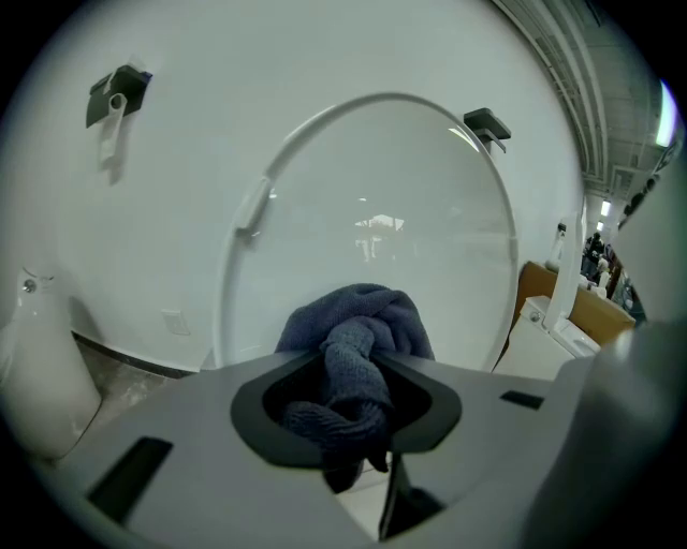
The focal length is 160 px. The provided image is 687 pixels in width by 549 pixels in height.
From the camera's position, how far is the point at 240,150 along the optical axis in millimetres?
173

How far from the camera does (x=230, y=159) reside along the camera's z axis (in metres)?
0.171

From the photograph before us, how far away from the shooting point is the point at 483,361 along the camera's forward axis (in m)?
0.201

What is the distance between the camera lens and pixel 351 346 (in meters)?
0.087

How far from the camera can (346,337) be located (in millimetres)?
94

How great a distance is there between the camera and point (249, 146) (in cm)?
17.5
